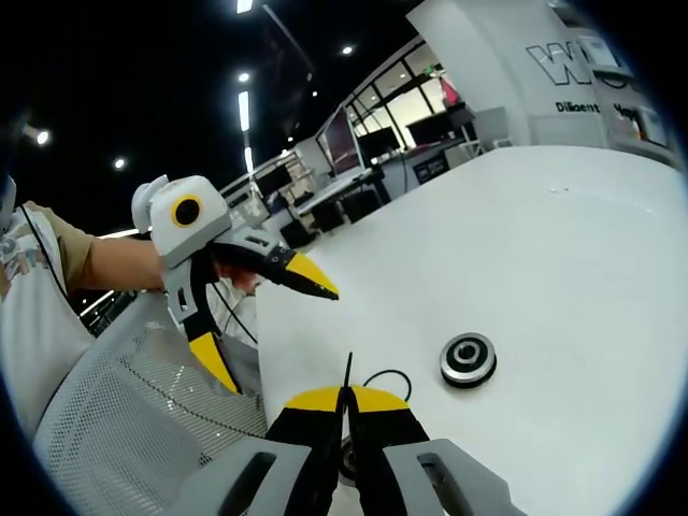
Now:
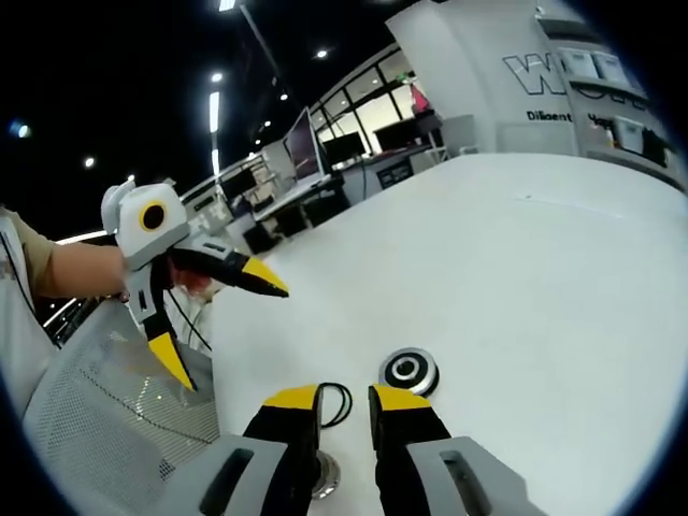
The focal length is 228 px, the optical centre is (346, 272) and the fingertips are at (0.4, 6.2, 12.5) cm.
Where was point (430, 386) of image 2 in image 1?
[487, 372]
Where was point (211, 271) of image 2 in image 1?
[255, 267]
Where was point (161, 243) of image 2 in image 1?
[199, 238]
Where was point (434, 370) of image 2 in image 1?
[493, 356]
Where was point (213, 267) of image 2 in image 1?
[256, 263]
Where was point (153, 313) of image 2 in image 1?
[193, 312]
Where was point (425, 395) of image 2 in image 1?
[483, 380]
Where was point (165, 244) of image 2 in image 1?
[203, 239]
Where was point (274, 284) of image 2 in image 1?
[322, 285]
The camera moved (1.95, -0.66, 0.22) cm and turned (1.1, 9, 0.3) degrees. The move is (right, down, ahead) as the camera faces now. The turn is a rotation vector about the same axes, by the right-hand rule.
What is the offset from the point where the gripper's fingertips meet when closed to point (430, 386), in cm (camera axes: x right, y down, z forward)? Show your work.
Same point in image 1: (487, 372)
Lens distortion: too large to triangulate
Estimated depth ≈ 13.3 cm
Right of the camera ≈ 5.7 cm
Down from the camera ≈ 7.7 cm
Offset = (right, down, depth) − fingertips = (5.7, 7.7, 13.3) − (0.4, 6.2, 12.5) = (5.3, 1.5, 0.8) cm
Is that point where the fingertips would close? no
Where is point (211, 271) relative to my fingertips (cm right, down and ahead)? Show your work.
Same point in image 1: (255, 267)
Lens distortion: too large to triangulate
Estimated depth ≈ 19.2 cm
Right of the camera ≈ -13.0 cm
Down from the camera ≈ -0.1 cm
Offset = (right, down, depth) − fingertips = (-13.0, -0.1, 19.2) − (0.4, 6.2, 12.5) = (-13.4, -6.3, 6.7) cm
Is that point where the fingertips would close? no
